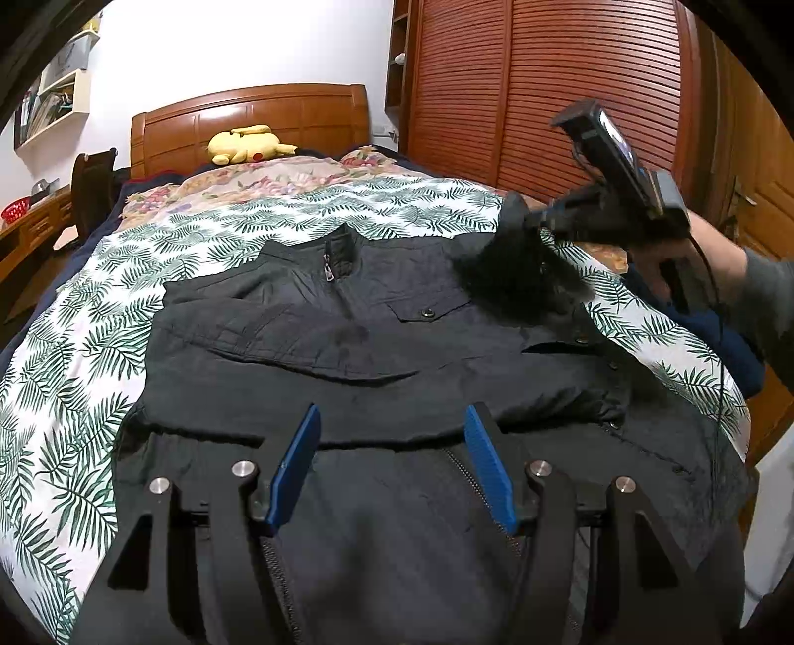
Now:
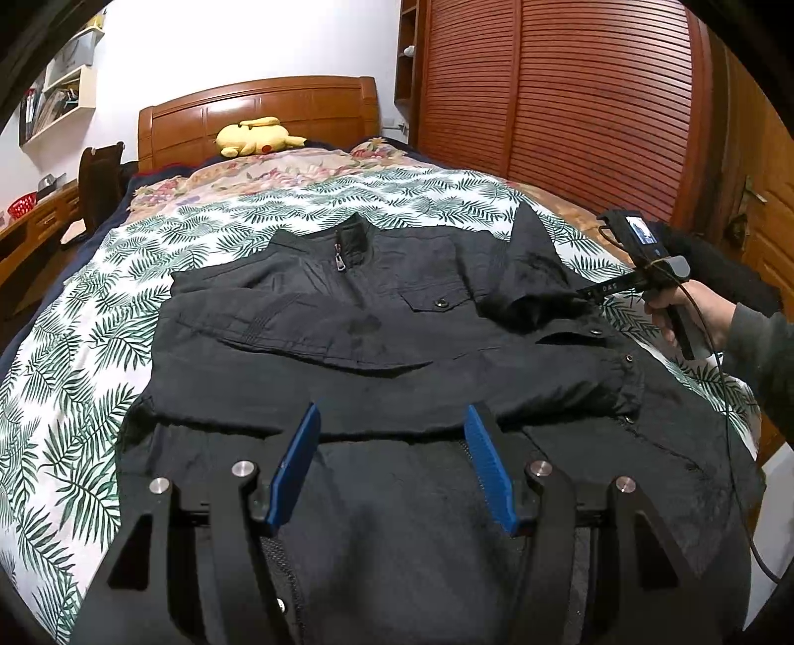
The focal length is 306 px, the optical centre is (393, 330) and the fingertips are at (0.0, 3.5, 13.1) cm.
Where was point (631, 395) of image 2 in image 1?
[616, 401]
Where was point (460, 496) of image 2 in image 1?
[445, 501]
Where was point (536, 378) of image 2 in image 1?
[521, 386]
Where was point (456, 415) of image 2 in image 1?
[442, 423]
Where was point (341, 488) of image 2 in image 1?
[328, 495]
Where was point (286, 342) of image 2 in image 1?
[276, 352]
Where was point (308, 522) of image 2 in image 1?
[298, 527]
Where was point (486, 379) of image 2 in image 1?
[470, 387]
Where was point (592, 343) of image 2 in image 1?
[577, 351]
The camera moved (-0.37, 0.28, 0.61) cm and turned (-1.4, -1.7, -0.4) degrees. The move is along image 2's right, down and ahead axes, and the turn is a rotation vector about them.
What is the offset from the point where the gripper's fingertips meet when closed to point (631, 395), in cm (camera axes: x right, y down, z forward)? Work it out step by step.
Same point in image 1: (616, 401)
Lens distortion: too large to triangulate
Depth: about 20.8 cm
Right of the camera: about 21.3 cm
Down from the camera: about 5.8 cm
From the fingertips = (right, down, depth) - fingertips = (21.3, 5.8, 20.8) - (0.0, 3.5, 13.1) = (21.3, 2.3, 7.7) cm
If I closed now, would that point be between the fingertips? no
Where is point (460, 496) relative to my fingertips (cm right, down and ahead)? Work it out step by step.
Same point in image 1: (445, 501)
Lens distortion: too large to triangulate
Depth: about 16.4 cm
Right of the camera: about 4.1 cm
Down from the camera: about 10.1 cm
From the fingertips = (right, down, depth) - fingertips = (4.1, 10.1, 16.4) - (0.0, 3.5, 13.1) = (4.1, 6.6, 3.3) cm
If I closed now, would that point be between the fingertips? no
